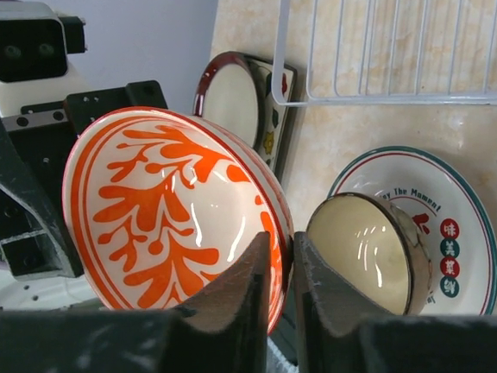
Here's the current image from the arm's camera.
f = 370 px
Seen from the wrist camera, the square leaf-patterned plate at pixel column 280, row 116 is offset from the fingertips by 1 centimeter to the left.
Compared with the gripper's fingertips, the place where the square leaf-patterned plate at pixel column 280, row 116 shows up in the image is higher.
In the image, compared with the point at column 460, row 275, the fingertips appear higher.
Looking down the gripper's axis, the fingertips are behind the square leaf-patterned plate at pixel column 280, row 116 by 32 centimeters.
